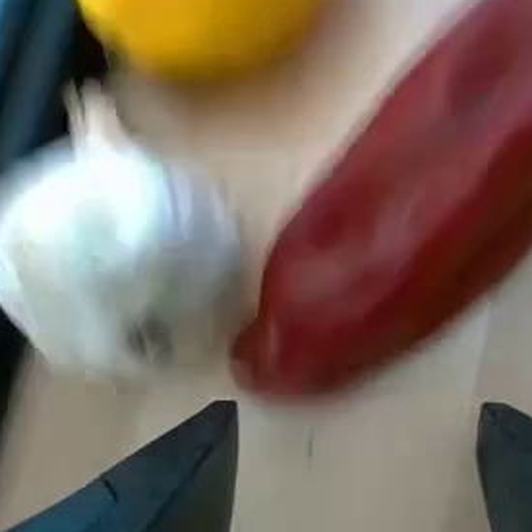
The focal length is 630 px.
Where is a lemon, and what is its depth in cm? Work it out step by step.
Pixel: (200, 6)
Opposite edges: (88, 23), (310, 23)
Size in pixels = 310 − 88 = 222 px
Physical size ≈ 4.5 cm
Depth = focal length × physical size ÷ size in pixels = 630 × 4.5 ÷ 222 = 12.8 cm
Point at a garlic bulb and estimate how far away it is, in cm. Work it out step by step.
Pixel: (111, 252)
Opposite edges: (29, 342), (196, 170)
Size in pixels = √((196 − 29)² + (342 − 170)²) = 240 px
Physical size ≈ 4.2 cm
Depth = focal length × physical size ÷ size in pixels = 630 × 4.2 ÷ 240 = 11.0 cm
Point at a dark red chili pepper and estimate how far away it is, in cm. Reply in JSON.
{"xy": [476, 165], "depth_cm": 10.4}
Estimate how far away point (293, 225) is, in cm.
11.6
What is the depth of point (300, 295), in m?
0.112
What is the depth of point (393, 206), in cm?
10.8
